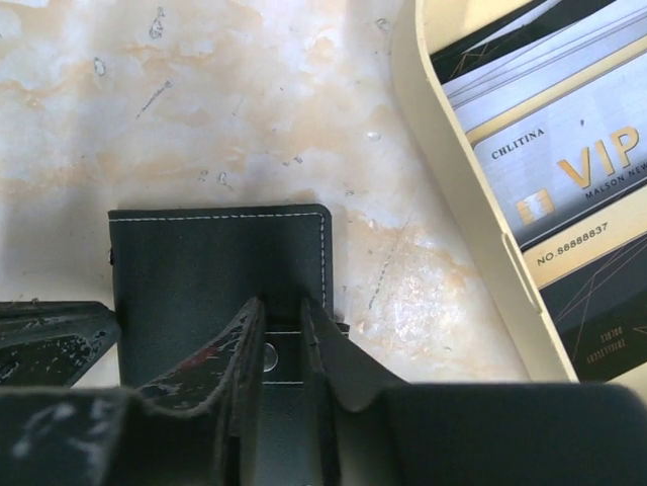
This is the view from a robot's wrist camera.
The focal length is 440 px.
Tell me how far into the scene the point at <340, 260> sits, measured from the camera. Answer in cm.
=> 16.4
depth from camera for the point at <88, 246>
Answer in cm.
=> 15.8
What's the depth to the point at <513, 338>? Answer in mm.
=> 162
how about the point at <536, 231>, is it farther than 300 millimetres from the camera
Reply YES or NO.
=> NO
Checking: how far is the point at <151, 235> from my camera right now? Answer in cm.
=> 15.4
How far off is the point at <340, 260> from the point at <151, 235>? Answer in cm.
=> 7.0
